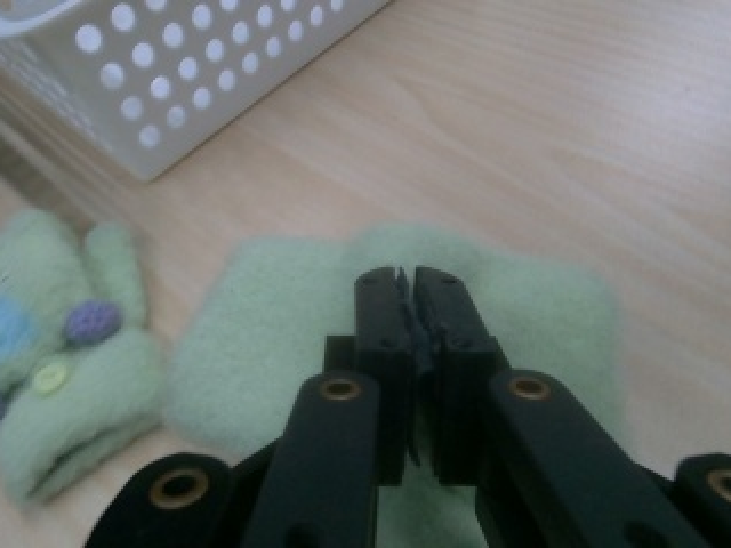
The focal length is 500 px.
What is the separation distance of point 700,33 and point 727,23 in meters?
0.014

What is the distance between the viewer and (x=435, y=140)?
0.222 meters

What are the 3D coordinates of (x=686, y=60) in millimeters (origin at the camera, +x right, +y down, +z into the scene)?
(147, -98, 228)

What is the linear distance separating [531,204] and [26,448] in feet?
0.635

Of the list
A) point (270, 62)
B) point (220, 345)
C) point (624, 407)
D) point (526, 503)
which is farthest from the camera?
point (270, 62)

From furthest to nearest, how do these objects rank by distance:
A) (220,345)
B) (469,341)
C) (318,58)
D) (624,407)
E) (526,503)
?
1. (318,58)
2. (220,345)
3. (624,407)
4. (469,341)
5. (526,503)

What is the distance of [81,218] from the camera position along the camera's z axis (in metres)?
0.227

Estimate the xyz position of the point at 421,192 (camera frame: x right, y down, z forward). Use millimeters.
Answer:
(23, -34, 207)

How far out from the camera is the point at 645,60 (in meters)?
0.231

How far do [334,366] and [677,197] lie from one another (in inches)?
6.53

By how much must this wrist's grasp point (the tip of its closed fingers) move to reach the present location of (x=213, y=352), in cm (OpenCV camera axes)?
(-6.0, 2.1, 5.9)

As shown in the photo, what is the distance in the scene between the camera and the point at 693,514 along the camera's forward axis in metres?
0.055

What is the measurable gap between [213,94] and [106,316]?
0.113m

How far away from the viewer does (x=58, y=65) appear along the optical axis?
0.171m

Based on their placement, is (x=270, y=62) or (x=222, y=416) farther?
(x=270, y=62)

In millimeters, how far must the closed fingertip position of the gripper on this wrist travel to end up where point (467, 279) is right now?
67

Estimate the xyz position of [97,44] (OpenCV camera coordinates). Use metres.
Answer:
(-0.096, -0.083, 0.176)

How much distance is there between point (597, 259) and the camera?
0.587ft

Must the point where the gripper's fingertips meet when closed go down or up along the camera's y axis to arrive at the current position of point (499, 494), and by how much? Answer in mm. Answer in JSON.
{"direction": "down", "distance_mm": 24}

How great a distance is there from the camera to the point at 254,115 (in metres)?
0.248

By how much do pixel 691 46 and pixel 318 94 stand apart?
177mm

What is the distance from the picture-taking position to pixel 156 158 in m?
0.223

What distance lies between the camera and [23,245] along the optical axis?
18.6 centimetres

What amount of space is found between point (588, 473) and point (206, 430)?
0.131 m

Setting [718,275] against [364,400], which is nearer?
[364,400]

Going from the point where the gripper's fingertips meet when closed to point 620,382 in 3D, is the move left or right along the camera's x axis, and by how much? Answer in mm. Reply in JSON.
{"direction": "right", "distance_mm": 71}

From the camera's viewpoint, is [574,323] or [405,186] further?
[405,186]
